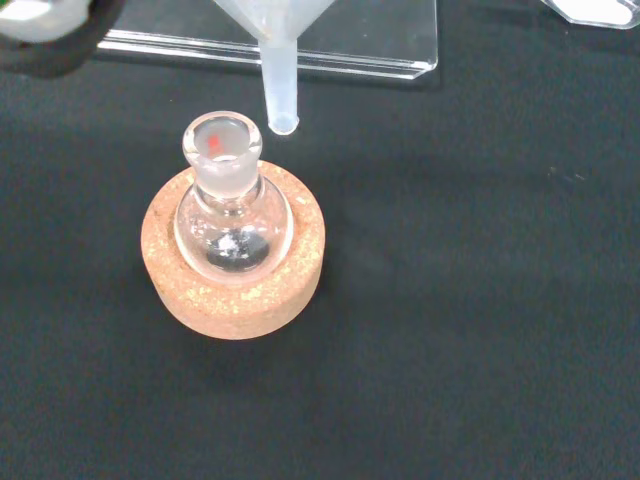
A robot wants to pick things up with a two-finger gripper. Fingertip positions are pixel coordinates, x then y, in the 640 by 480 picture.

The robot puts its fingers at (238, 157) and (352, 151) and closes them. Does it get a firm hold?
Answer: No

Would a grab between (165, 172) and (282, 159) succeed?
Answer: Yes

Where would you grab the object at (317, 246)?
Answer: [[166, 173], [284, 165]]

